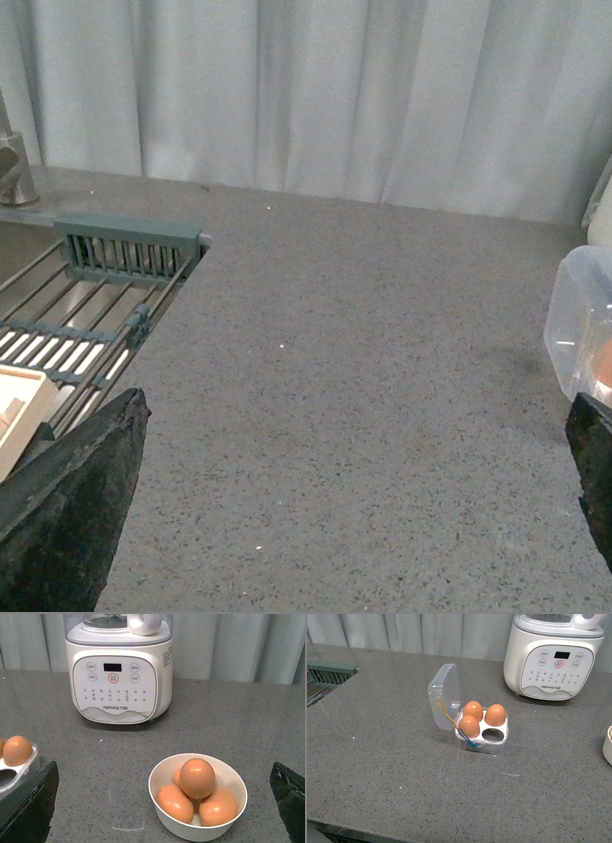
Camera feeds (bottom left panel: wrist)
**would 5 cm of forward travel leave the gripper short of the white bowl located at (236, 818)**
Yes.

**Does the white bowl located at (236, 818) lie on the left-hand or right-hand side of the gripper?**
Right.

